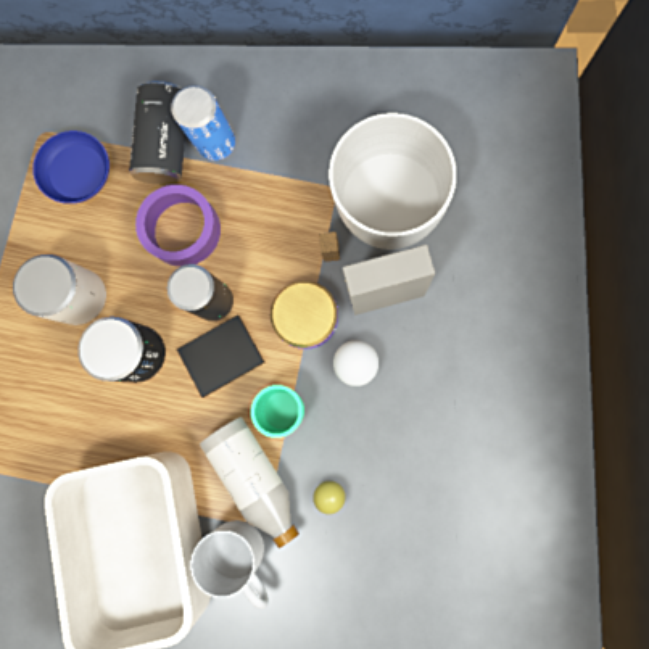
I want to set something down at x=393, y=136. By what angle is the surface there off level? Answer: 87 deg
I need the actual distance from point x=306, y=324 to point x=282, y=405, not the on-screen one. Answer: 4.2 in
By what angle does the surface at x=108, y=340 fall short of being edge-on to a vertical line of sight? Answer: 90 deg
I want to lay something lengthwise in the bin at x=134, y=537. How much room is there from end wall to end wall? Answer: 7.4 in
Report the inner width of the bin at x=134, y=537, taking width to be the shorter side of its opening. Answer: 5.0 in
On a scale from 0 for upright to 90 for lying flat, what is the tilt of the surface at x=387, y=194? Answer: 90 deg
